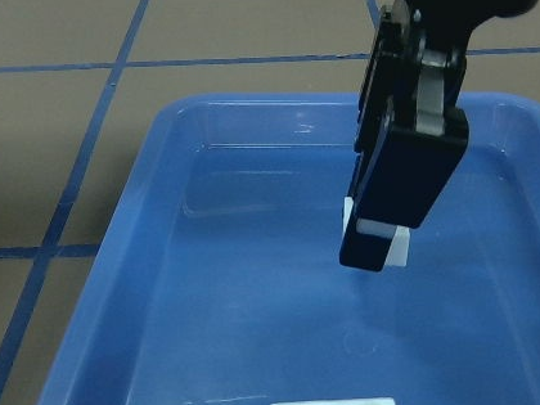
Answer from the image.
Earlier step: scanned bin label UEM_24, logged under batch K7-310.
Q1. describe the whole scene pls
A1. A blue plastic tray with raised rims sits on a tan surface marked with a grid of blue lines. A black gripper with light grey patches comes in from the upper right, with a white item partly hidden behind it. Another white item is cut off at the bottom edge of the frame.

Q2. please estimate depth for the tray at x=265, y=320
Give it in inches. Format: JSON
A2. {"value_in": 12.0}

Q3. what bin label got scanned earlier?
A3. UEM_24

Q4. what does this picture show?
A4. A black gripper reaches over a blue tray that has a couple of white items in it.

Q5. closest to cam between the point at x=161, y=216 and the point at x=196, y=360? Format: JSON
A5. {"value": "point at x=196, y=360"}

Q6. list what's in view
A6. Blue tray, black gripper, white objects, tan surface with blue lines

